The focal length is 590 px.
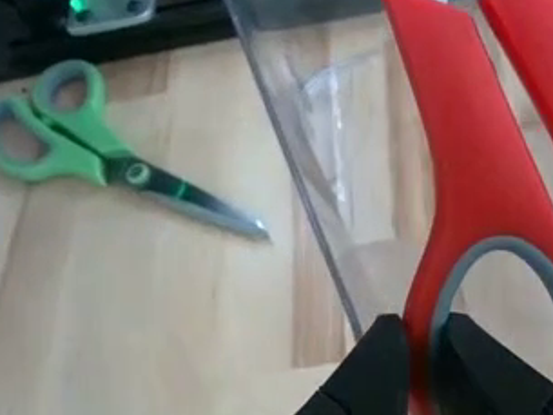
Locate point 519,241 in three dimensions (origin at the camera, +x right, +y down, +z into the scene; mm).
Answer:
(43, 6, 99)

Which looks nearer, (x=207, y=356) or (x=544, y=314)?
(x=544, y=314)

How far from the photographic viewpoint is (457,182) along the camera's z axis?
10.1cm

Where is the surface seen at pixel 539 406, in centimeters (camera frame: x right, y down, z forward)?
(3.1, 2.4, 6.5)

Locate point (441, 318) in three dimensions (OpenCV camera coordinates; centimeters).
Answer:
(2.9, 1.9, 9.9)

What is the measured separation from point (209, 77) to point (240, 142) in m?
0.053

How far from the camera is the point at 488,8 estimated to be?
10.2 cm

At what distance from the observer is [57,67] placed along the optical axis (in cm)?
36.3

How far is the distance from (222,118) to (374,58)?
84 millimetres

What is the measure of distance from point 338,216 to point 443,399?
0.560 ft

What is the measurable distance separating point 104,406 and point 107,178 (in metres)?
0.114

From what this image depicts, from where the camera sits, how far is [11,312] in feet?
0.943

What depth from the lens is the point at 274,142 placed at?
0.973 feet

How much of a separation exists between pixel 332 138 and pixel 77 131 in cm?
13.6

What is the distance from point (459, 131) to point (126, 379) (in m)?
0.197

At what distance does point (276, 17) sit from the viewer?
1.106 ft

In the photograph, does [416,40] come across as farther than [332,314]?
No

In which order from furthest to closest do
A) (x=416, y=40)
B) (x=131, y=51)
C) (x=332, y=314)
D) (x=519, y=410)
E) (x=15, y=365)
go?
(x=131, y=51), (x=15, y=365), (x=332, y=314), (x=416, y=40), (x=519, y=410)

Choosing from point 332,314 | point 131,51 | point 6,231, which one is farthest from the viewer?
point 131,51

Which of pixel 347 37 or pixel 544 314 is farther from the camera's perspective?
pixel 347 37

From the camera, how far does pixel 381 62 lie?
0.991ft

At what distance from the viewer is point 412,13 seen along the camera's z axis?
0.103 metres

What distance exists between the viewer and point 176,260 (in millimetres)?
276
